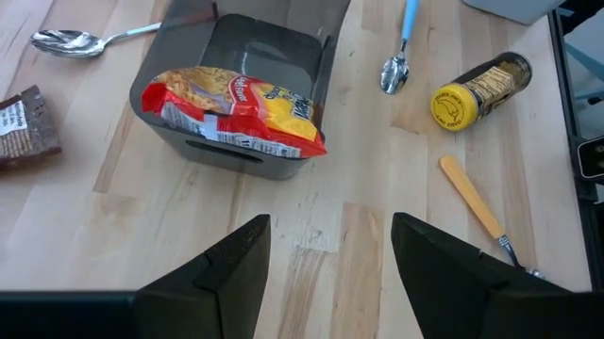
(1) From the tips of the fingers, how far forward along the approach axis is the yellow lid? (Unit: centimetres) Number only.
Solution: 21.9
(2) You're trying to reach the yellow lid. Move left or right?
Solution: right
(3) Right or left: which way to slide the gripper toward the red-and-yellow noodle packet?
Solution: left
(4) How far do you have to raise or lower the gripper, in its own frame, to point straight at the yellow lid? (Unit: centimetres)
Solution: 1.5 up
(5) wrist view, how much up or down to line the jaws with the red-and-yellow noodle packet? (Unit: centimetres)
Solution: 3.1 up
